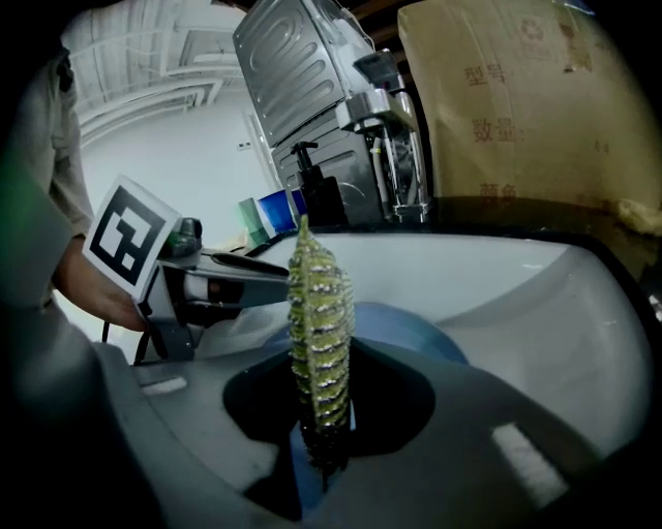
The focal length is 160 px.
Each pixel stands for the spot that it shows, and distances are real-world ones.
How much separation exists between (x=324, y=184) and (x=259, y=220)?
0.266 meters

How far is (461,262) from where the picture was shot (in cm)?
14.5

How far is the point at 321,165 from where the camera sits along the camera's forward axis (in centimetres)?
57.4

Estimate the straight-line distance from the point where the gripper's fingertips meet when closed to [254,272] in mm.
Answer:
84

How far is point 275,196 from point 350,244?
0.191 metres

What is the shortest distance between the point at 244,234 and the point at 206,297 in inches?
9.34

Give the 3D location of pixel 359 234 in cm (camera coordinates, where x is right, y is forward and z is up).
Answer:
(3.6, 21.9, 3.7)

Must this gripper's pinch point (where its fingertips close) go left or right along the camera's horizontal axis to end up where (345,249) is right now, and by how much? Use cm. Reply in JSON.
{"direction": "right", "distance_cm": 2.5}

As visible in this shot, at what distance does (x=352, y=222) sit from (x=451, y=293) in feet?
0.528

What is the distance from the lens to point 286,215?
0.328 m

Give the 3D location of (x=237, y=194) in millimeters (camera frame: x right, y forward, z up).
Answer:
(-1298, 1807, 871)

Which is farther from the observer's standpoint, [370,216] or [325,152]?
[325,152]

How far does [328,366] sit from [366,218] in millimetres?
191

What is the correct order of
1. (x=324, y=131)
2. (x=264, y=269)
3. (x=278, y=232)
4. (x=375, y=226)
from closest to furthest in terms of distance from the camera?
(x=264, y=269) < (x=375, y=226) < (x=278, y=232) < (x=324, y=131)

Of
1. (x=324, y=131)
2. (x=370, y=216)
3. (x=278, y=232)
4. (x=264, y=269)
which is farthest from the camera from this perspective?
(x=324, y=131)

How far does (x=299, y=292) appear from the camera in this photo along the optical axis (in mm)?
69

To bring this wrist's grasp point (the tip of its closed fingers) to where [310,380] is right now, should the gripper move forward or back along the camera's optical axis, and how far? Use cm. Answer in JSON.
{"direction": "back", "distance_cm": 4.5}

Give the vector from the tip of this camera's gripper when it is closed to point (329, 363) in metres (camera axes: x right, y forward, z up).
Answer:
(0.005, -0.041, 0.004)

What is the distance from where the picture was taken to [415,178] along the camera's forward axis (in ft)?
0.555

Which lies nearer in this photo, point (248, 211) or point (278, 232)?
point (278, 232)

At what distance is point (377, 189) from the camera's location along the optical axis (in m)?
0.512

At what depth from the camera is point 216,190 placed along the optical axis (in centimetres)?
160.1

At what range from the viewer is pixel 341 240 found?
24.3 centimetres

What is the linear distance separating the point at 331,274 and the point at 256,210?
16.70 inches

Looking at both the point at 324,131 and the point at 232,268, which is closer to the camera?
the point at 232,268

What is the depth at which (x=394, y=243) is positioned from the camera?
0.623 ft

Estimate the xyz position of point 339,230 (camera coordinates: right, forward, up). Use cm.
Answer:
(0.8, 22.8, 4.3)
